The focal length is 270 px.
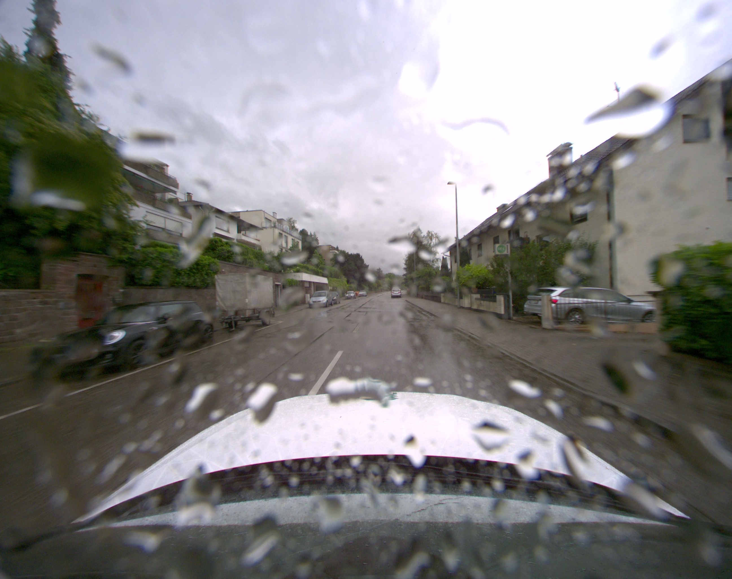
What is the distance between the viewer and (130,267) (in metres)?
11.9

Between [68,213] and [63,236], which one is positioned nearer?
[68,213]

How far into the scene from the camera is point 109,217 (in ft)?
34.7

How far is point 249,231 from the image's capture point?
45530 mm

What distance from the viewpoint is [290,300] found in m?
27.8

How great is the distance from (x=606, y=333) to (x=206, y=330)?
40.0ft

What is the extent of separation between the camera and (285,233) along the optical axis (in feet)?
190

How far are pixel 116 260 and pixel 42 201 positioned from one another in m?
3.12

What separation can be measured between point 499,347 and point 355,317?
8.74 m

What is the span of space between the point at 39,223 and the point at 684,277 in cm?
1915

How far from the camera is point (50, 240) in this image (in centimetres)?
1062

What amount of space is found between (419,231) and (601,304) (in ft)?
177

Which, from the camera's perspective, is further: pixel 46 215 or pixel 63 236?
pixel 63 236

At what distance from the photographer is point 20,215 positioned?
35.5 feet

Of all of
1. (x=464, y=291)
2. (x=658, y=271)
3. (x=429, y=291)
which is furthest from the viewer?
(x=429, y=291)

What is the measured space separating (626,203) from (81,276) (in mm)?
22496

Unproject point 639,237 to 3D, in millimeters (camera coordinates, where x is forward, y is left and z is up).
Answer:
(12093, -11854, 2211)

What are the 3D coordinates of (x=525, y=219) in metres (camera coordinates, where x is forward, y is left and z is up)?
(19.38, -10.91, 4.74)

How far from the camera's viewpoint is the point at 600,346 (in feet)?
20.5

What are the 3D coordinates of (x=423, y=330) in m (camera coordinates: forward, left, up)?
(9.81, -1.86, -1.52)

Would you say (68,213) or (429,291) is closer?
(68,213)

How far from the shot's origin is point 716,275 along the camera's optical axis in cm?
429

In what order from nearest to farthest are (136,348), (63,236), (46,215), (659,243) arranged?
(136,348), (46,215), (63,236), (659,243)
